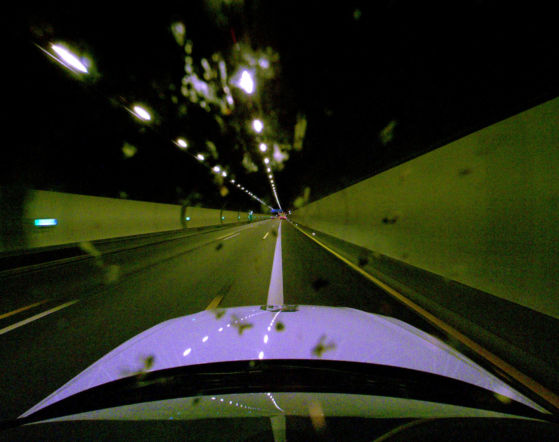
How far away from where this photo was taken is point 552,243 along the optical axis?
11.4ft

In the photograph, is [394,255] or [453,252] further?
[394,255]

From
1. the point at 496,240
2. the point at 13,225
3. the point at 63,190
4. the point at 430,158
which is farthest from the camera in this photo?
the point at 63,190

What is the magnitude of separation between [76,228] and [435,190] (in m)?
18.9

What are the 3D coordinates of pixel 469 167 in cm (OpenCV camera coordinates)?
(392, -109, 491)

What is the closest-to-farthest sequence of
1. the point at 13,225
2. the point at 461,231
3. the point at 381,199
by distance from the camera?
the point at 461,231 < the point at 381,199 < the point at 13,225

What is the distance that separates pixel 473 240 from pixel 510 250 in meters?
0.81

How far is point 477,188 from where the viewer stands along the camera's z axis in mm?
4794

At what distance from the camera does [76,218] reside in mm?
14724

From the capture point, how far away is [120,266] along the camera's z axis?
7.78m

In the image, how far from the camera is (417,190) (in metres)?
6.82

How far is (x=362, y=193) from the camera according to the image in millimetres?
11185

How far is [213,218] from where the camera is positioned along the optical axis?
45.3m

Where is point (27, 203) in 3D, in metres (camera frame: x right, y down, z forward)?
(-12.72, -0.86, 11.75)

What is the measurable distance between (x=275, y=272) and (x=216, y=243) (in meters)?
8.27

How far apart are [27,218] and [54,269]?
7.28 meters

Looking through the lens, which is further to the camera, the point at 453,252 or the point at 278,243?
the point at 278,243

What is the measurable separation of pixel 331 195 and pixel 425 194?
1092 cm

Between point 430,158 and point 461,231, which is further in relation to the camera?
point 430,158

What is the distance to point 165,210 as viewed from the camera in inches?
1029

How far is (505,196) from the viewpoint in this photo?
13.9ft

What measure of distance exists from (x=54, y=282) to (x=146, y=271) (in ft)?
6.73

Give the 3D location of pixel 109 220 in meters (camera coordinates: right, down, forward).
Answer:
(-12.78, -0.05, 17.57)
